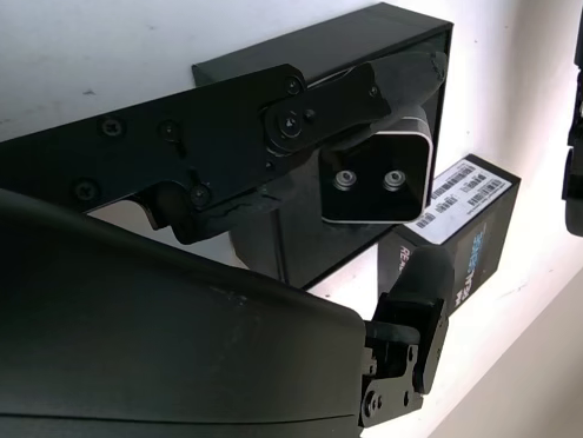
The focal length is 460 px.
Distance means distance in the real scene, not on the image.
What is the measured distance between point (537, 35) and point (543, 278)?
0.452m

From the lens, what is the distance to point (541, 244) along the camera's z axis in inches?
20.98

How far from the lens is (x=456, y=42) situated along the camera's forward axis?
0.232 meters

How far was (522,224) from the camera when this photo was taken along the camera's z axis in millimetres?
447

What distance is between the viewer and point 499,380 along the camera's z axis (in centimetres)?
71.8

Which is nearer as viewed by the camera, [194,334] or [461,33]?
[194,334]

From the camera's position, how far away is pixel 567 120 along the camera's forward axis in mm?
390

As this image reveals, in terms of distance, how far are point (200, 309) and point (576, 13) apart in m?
0.353

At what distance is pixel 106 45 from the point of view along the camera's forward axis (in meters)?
0.132

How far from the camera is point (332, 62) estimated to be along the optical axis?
0.464 ft

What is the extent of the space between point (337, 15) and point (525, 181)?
299mm

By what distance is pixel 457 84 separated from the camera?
0.823 feet

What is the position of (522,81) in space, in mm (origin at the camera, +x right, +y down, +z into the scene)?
(158, -94, 299)

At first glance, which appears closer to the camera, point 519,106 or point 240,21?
point 240,21

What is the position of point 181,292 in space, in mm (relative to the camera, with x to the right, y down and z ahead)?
(-14, 10, 64)

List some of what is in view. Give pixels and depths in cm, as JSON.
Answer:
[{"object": "box", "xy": [325, 38], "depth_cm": 15.8}]

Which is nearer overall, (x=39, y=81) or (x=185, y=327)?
(x=185, y=327)

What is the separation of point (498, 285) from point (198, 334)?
0.501 meters
